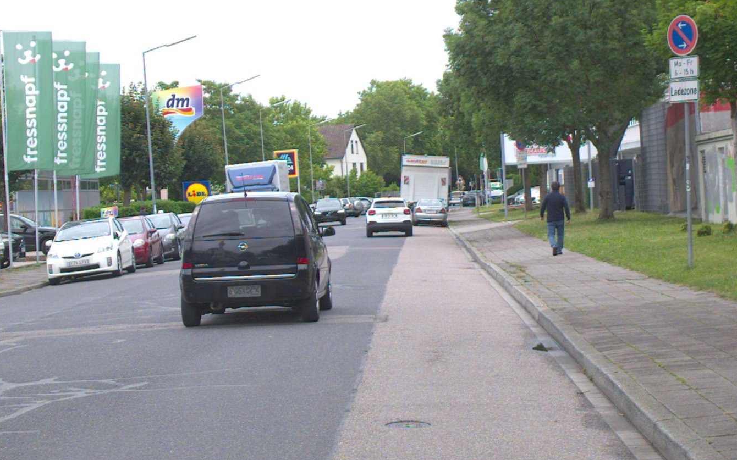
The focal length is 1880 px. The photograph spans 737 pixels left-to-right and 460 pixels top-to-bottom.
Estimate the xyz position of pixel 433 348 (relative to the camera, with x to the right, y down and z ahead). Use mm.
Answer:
(646, 1184, 18984)

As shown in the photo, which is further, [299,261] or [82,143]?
[82,143]

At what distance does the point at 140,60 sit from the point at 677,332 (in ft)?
158

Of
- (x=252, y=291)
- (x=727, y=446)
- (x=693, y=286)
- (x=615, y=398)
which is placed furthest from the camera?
(x=693, y=286)

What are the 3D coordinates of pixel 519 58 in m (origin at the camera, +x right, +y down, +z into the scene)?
(4.71, -5.32, 58.99)

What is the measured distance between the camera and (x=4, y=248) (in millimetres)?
47601

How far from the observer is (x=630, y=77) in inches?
2824

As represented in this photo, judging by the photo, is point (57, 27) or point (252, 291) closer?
point (252, 291)

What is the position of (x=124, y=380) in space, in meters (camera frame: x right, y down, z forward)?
(-2.13, 1.29, 16.34)

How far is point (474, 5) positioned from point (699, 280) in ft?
123

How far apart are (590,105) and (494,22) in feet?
15.0

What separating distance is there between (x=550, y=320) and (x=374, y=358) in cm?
558

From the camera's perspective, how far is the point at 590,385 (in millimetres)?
15342

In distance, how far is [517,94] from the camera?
61870mm

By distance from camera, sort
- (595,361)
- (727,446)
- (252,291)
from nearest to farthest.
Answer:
(727,446) < (595,361) < (252,291)

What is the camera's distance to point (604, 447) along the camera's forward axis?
11640 millimetres

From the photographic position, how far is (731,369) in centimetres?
1451

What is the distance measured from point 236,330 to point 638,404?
9.23 meters

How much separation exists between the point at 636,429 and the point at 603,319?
7.92 metres

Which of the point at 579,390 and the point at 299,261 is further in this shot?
the point at 299,261

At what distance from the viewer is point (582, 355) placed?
18158mm

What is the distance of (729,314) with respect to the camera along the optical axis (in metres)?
19.9

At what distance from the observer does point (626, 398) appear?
552 inches
